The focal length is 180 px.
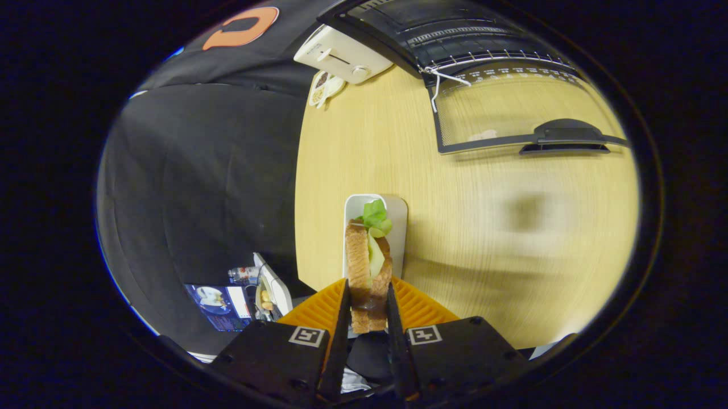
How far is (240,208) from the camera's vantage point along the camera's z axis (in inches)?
24.80

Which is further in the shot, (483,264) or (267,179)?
(267,179)

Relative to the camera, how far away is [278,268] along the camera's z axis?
80.3cm

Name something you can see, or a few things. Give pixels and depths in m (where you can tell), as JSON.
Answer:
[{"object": "white tray", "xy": [398, 216], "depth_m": 0.202}, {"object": "wooden table", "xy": [501, 238], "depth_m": 0.140}, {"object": "toaster oven", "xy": [455, 34]}, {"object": "sandwich", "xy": [369, 267], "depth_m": 0.120}]

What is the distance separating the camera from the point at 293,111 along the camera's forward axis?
63.7cm

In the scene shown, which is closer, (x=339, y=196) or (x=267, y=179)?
(x=339, y=196)

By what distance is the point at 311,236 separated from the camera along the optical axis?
370mm

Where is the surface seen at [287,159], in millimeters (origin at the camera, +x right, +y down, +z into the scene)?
(-348, -233, 702)

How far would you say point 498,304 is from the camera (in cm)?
12.4

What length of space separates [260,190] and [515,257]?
0.82 m

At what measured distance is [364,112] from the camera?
0.29 metres

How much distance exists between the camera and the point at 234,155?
0.54 meters

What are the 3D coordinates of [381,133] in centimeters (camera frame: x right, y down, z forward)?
(1.9, -13.1, 25.9)

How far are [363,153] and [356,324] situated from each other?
265 millimetres

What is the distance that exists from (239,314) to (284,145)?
977 millimetres

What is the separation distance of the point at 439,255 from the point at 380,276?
0.10 metres

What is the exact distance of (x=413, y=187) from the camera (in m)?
0.22

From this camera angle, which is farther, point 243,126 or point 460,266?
point 243,126
